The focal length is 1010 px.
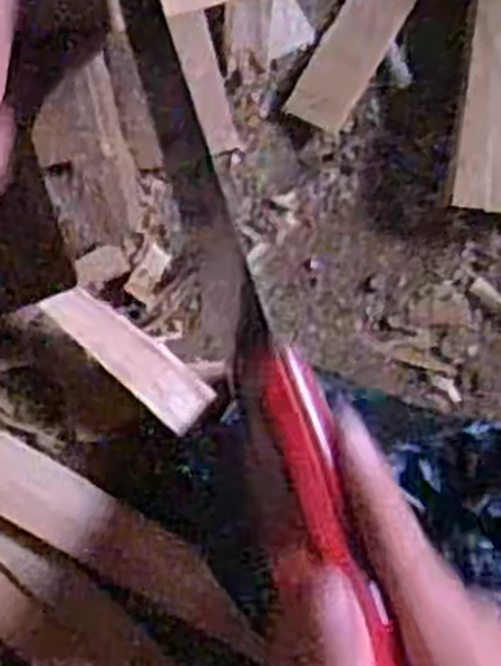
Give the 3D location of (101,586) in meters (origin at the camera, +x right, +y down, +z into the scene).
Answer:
(-0.077, 0.130, 0.531)

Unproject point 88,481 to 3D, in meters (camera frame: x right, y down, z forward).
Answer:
(-0.083, 0.076, 0.525)

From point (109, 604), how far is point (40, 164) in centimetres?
23.0

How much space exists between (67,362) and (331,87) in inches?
7.64

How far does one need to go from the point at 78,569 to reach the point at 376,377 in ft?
0.600

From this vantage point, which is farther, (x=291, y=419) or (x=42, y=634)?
(x=42, y=634)

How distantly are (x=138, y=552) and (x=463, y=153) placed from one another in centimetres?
25.9

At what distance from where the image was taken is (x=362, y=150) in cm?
51.8

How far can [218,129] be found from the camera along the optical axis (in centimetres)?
51.0

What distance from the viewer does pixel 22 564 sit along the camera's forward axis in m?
0.531

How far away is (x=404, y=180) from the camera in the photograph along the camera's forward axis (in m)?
0.517

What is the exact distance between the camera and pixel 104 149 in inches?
18.38

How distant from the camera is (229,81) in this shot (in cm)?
50.8

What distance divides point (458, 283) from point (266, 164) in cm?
11.5

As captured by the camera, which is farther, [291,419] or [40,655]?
[40,655]

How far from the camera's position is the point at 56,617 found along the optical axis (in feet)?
1.749

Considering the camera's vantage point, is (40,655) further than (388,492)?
Yes

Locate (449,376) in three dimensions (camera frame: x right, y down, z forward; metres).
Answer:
(0.101, 0.022, 0.520)

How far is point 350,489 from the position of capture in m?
0.324

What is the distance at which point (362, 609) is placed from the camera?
0.325 meters

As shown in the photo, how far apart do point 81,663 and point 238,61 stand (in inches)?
12.66
